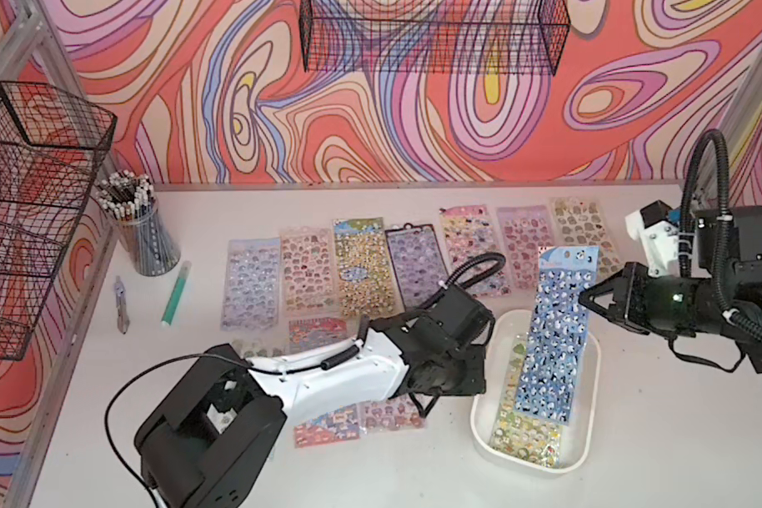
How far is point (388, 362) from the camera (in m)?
0.613
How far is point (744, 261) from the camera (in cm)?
55.5
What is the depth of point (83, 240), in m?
1.142
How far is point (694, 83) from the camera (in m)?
1.096
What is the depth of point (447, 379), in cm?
75.9
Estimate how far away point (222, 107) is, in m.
1.128
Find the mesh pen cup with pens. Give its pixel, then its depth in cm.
(129, 200), 96.1 cm
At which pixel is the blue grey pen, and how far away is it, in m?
(119, 289), 1.054 m
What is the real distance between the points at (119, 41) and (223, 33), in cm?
17.3
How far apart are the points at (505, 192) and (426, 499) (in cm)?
60.4
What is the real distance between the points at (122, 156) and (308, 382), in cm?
85.3
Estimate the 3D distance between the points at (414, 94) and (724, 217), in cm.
66.4
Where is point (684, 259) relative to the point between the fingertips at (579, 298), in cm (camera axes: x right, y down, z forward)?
8.5, -4.9, -8.6
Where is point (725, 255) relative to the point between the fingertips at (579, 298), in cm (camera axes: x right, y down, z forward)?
7.4, -5.5, -18.6
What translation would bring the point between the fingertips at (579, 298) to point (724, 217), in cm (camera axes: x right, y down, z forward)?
7.2, -9.0, -18.8
